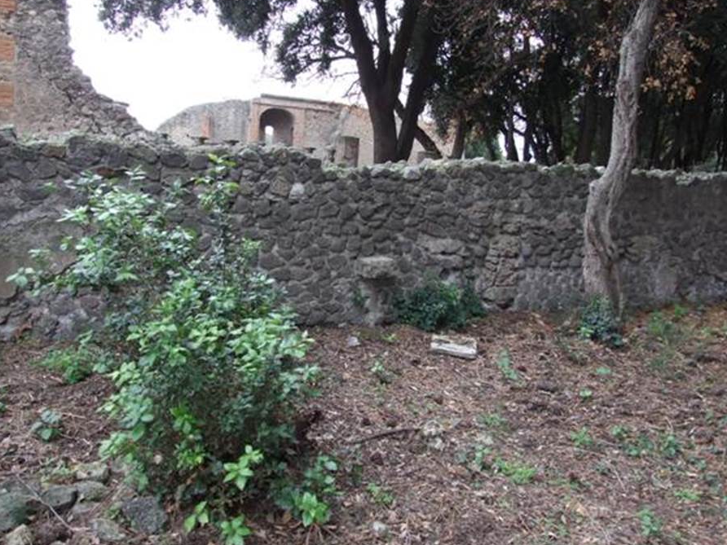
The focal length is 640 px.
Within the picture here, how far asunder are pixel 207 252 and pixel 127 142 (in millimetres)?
1164

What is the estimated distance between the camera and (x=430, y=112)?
46.0 ft

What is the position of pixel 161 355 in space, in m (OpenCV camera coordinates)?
(-0.88, 0.36, 2.79)

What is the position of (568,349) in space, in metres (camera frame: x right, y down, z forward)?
(1.86, 0.70, 5.86)

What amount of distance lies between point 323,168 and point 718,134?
447 inches

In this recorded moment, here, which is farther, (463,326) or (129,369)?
(463,326)

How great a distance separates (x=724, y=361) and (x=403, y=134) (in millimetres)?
7947

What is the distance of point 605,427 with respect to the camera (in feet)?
14.6

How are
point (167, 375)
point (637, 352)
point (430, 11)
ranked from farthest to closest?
point (430, 11) > point (637, 352) > point (167, 375)

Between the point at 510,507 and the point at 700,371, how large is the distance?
10.2ft

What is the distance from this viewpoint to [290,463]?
3313 millimetres

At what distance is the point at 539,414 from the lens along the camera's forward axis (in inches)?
181

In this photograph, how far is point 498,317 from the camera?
6.77 m

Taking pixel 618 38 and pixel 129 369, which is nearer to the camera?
pixel 129 369

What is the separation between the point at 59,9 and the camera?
8128 mm

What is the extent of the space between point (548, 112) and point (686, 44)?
4.49m

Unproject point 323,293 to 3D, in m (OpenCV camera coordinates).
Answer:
(-0.38, 0.20, 6.19)

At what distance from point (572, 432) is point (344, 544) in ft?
6.60

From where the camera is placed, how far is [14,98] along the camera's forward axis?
7.87 meters

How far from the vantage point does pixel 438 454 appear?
386 cm

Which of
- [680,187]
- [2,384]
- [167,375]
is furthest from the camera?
[680,187]

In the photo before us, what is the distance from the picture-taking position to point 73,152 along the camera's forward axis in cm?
525

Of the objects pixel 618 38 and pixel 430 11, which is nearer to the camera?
pixel 618 38
